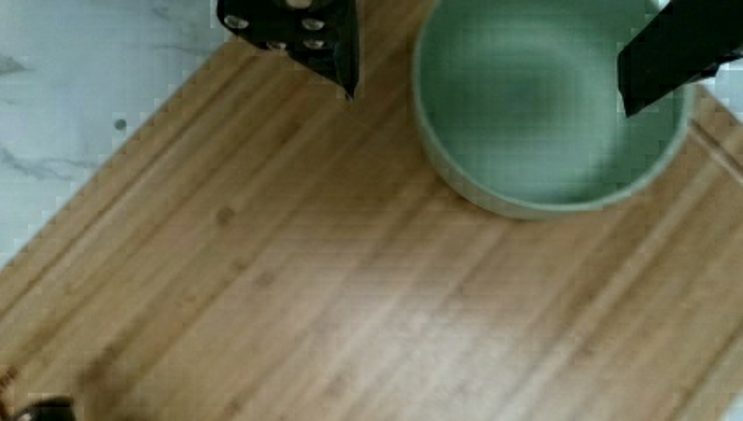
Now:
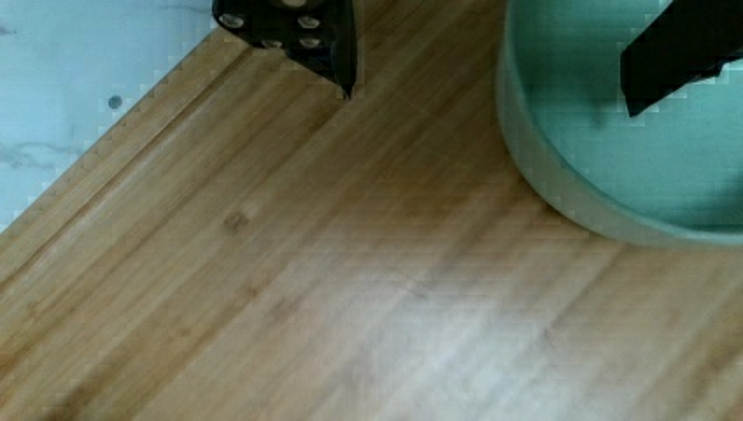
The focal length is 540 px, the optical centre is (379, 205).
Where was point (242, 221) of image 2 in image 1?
[230, 214]
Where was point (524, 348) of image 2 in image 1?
[444, 297]
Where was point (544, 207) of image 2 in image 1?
[455, 197]
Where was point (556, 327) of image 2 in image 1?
[466, 281]
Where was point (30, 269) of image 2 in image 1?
[64, 258]
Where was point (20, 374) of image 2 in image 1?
[61, 339]
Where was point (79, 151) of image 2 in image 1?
[94, 165]
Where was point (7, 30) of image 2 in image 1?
[26, 68]
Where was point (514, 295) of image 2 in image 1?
[436, 260]
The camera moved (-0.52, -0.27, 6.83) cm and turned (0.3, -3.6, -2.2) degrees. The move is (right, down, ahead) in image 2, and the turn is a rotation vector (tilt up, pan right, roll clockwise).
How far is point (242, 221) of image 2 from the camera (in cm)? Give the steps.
In image 1: (230, 214)
Lens distortion: small
With the camera's turn undone = (230, 214) rotated by (-0.3, 3.6, 2.2) degrees = (266, 212)
Disparity in x = 266 - 242 = 24 px
Pixels from centre = 266 - 379 = -113 px
Depth = (focal length * move right - pixels from centre * move ahead) / disparity = (540 * (-0.52) - (-113) * 6.83) / 24 = (-280.8 - (-771.79)) / 24 = 490.99 / 24 = 20.5 cm
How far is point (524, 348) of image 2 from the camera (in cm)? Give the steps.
In image 1: (444, 297)
Lens distortion: small
With the camera's turn undone = (444, 297) rotated by (-0.3, 3.6, 2.2) degrees = (475, 304)
Disparity in x = 475 - 524 = -49 px
Pixels from centre = 475 - 379 = 96 px
Depth = (focal length * move right - pixels from centre * move ahead) / disparity = (540 * (-0.52) - 96 * 6.83) / (-49) = (-280.8 - 655.68) / (-49) = -936.48 / (-49) = 19.1 cm
